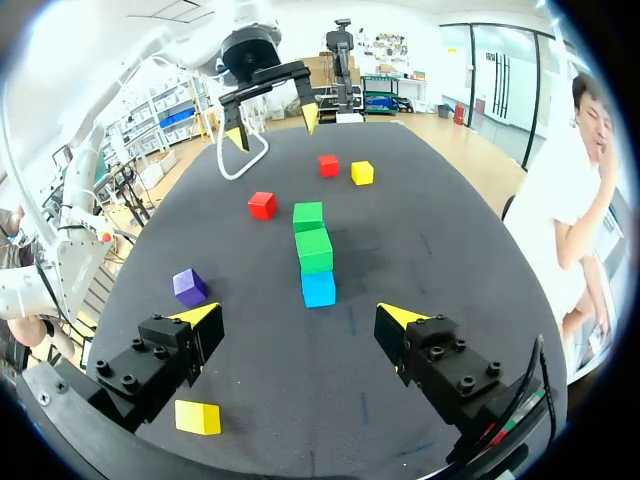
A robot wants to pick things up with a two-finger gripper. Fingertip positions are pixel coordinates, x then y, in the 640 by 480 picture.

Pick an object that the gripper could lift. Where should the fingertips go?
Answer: [[172, 314], [215, 269]]

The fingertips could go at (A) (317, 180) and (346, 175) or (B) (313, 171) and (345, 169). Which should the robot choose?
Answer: B

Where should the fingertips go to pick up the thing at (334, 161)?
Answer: [[314, 171], [342, 167]]

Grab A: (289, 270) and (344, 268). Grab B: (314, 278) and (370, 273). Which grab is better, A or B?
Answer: A

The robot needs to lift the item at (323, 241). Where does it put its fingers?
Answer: [[290, 274], [344, 267]]

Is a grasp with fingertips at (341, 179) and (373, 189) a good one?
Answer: No

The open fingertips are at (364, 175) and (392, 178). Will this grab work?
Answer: No

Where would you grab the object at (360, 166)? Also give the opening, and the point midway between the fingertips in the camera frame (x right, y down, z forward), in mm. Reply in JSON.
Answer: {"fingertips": [[347, 178], [375, 175]], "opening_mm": 52, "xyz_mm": [98, -98, 355]}

